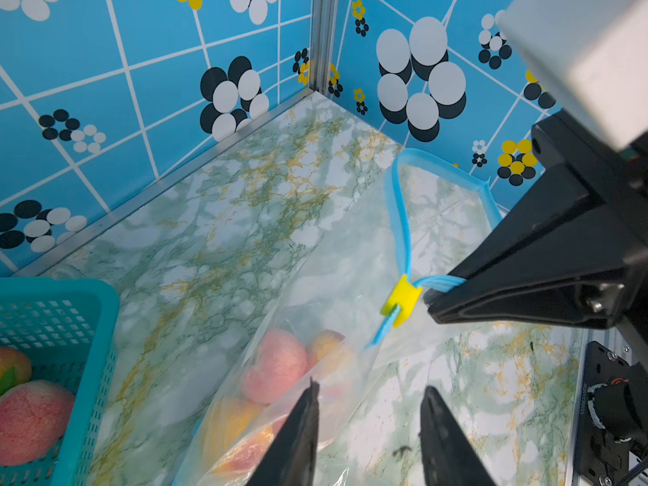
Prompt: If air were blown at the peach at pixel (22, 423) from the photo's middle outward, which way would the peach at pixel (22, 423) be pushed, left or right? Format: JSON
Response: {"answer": "left"}

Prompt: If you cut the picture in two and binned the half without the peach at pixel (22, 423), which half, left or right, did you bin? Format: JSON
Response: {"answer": "right"}

